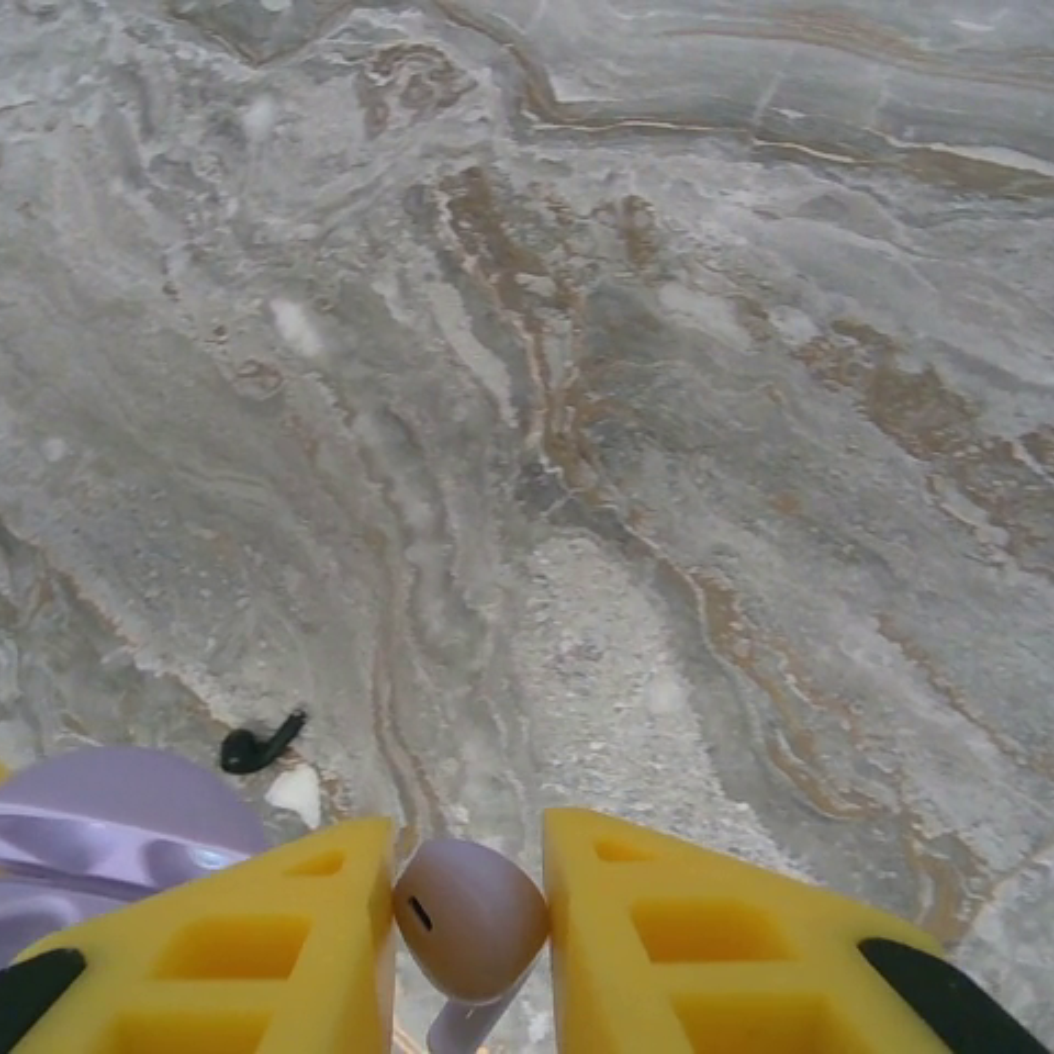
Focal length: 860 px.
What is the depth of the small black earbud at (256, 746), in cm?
30.4
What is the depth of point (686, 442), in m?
0.294
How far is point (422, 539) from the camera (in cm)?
30.7
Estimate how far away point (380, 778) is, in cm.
28.7
